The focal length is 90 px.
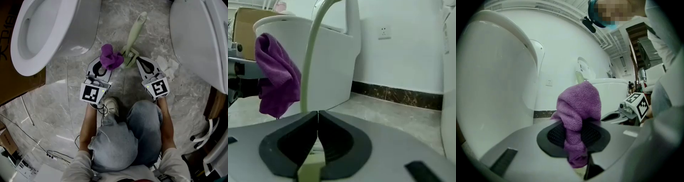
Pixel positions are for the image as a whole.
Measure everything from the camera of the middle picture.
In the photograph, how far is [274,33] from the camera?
20.9 cm

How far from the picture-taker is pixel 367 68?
68.2cm

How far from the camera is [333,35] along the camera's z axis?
1.176 ft

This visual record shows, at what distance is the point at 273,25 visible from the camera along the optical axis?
0.194m

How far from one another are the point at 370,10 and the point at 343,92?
0.633m

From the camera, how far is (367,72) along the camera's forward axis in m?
0.691

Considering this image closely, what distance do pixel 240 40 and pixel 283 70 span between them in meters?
0.628

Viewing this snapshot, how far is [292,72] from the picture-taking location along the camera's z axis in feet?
0.500

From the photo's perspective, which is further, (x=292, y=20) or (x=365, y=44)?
(x=365, y=44)

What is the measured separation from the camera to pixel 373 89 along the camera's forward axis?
689 mm

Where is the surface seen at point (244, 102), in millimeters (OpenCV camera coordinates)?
(-571, 110, 374)

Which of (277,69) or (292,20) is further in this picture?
(292,20)

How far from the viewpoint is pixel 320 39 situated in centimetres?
31.4

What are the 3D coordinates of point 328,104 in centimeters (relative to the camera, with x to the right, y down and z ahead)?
(-7.0, 7.2, 49.0)

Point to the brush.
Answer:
[310, 57]

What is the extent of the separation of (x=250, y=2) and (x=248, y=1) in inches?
3.50

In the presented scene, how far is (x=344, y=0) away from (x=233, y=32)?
0.765 m

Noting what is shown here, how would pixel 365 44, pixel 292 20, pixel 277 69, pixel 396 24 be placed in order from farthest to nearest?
pixel 365 44
pixel 396 24
pixel 292 20
pixel 277 69
